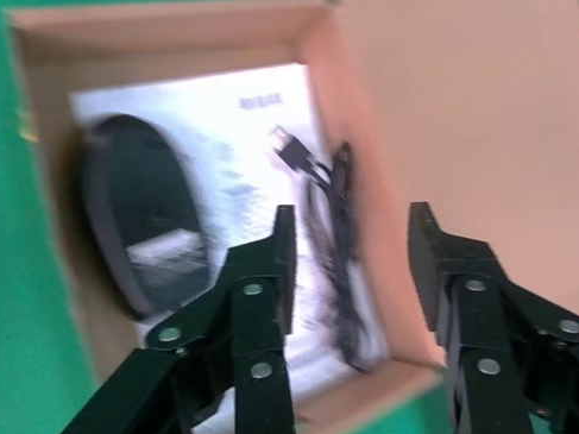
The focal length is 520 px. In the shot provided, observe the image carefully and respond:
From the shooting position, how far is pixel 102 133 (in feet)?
0.95

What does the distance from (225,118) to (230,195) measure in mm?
51

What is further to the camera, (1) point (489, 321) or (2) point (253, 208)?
(2) point (253, 208)

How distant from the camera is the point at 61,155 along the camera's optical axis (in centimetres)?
29.0

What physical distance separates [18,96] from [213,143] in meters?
0.11

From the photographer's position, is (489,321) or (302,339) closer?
(489,321)

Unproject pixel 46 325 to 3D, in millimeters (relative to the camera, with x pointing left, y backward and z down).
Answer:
(122, -270, 55)

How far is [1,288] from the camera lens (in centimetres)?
26.5

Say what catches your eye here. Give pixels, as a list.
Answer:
- box wall (167, 19)
- mouse (142, 215)

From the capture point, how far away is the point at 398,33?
1.334ft

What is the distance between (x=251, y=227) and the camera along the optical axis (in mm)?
329

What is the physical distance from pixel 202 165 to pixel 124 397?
23.4cm

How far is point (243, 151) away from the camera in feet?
1.09

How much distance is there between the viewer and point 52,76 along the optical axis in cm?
29.5

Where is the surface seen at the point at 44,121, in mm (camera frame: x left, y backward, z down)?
(132, -289, -52)

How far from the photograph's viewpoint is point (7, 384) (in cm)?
25.8

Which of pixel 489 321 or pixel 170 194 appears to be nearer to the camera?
pixel 489 321

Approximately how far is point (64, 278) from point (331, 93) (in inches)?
8.03
